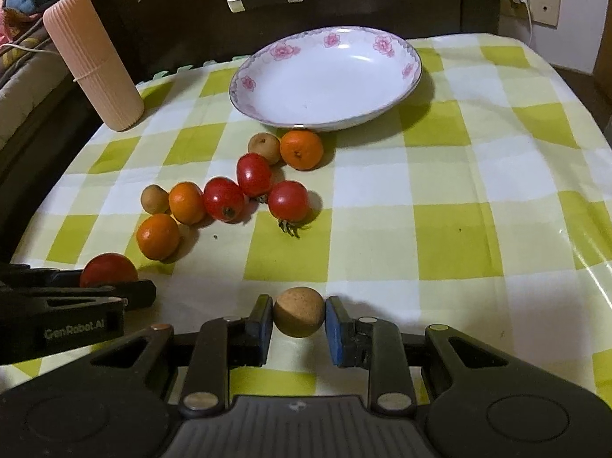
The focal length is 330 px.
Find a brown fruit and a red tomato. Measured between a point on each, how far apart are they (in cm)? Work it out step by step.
Brown fruit: at (266, 145), depth ≈ 25.5 cm
Red tomato: at (224, 201), depth ≈ 23.2 cm
Gap across the image ≈ 5.4 cm
Depth gap = 25.5 - 23.2 = 2.3 cm
Total distance = √(gap across the image² + depth gap²) = √(5.4² + 2.3²) = 5.9 cm
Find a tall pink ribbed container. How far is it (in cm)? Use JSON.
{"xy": [72, 21], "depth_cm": 23.3}
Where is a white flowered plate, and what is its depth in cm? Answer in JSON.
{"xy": [332, 77], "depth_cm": 31.8}
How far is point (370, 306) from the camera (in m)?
0.189
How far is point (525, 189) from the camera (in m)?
0.197
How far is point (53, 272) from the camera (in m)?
0.177
